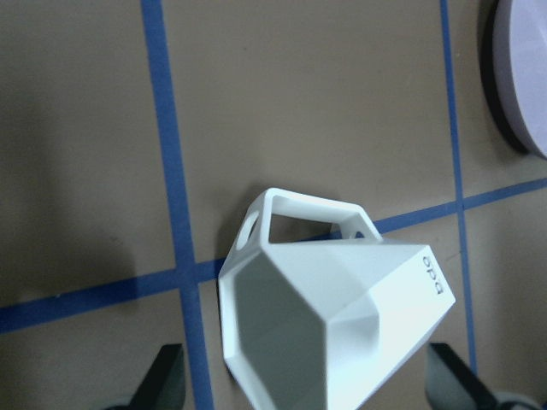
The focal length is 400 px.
What distance is the cup near (342, 316) from the robot's fingertips?
20mm
